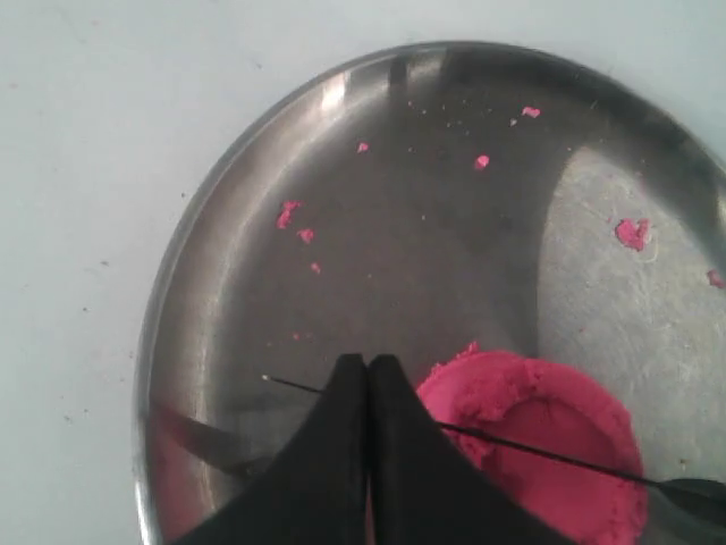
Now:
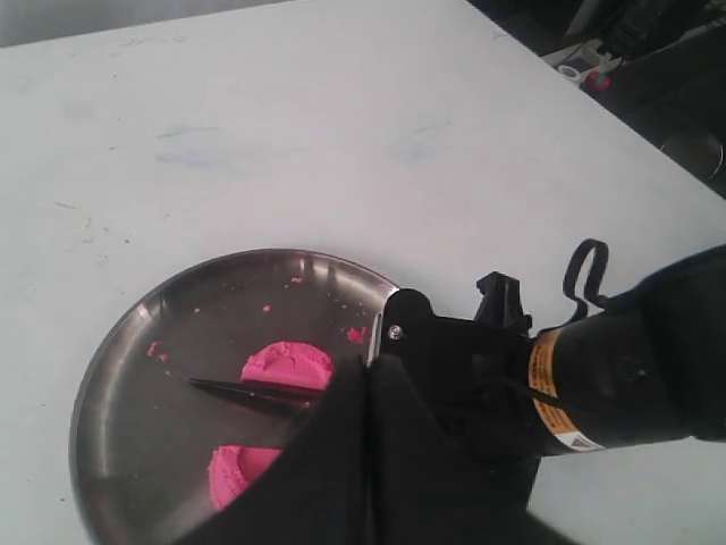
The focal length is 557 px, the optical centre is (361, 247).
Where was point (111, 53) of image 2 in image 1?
out of view
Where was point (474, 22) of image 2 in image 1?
out of view
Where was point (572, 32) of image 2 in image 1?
out of view
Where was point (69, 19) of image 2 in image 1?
out of view
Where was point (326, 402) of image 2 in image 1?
on the gripper
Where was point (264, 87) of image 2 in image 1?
out of view
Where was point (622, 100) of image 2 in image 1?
out of view
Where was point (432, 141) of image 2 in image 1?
out of view
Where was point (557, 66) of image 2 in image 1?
out of view
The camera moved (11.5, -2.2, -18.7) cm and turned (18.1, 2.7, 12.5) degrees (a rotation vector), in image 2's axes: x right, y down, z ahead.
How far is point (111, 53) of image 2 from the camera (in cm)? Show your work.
Match in image 1: out of view, so can't triangulate
Estimated depth ≈ 58.9 cm
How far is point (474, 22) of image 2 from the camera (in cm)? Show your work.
Match in image 1: out of view, so can't triangulate
Estimated depth ≈ 84.0 cm
